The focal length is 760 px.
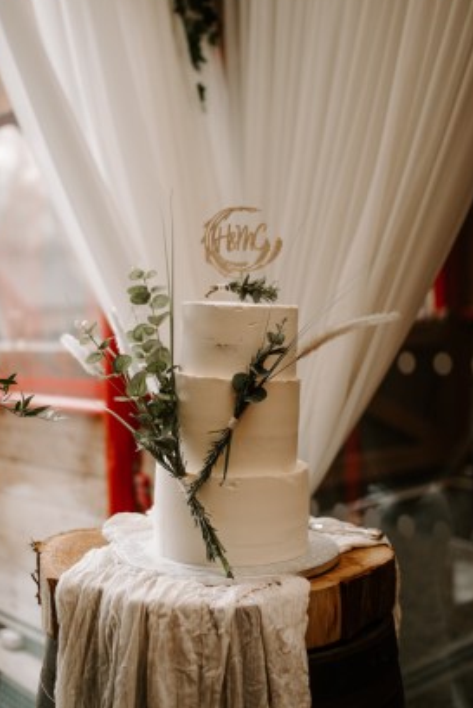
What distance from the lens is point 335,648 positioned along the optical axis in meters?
1.26

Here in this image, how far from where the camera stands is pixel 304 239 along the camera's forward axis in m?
2.05

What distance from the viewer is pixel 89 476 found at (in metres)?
2.43

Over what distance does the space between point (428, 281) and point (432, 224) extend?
146mm

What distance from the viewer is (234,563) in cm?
135

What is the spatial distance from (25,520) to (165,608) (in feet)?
4.45

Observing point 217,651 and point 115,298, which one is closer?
point 217,651

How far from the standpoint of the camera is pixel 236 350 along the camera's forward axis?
1.36 metres

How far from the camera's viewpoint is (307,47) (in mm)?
2080

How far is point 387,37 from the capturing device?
75.5 inches

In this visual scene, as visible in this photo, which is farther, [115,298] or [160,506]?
[115,298]

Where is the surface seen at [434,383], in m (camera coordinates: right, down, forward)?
(1.09, 0.16, 4.20)

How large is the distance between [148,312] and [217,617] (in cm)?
92

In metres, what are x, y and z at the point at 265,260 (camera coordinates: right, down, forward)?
(0.06, -0.19, 1.56)

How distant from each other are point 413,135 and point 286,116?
400mm

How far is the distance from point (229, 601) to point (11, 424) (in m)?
1.48

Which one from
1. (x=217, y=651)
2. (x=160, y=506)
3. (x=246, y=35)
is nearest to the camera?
(x=217, y=651)

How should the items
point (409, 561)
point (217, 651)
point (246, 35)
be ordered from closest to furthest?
point (217, 651) < point (246, 35) < point (409, 561)

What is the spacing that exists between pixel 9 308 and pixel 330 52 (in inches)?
50.6

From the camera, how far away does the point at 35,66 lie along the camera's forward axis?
5.99ft

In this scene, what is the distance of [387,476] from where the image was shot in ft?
12.3

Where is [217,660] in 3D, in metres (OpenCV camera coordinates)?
(-0.03, 0.47, 1.17)

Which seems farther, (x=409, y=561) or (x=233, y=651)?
(x=409, y=561)
